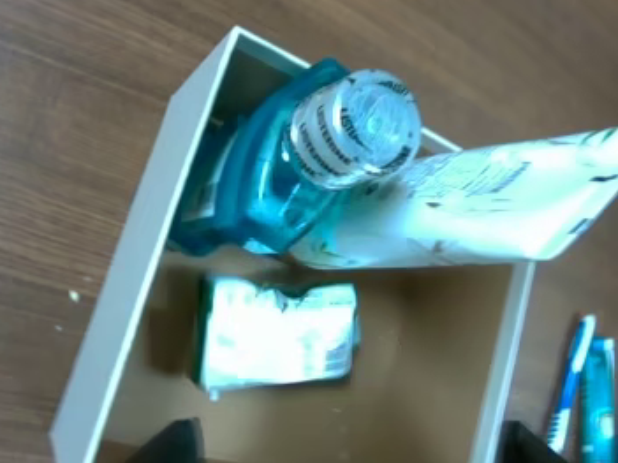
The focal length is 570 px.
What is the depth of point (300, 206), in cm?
20.0
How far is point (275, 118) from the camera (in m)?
0.199
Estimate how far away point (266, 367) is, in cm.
29.8
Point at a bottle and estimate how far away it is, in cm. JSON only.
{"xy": [328, 136], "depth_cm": 17.1}
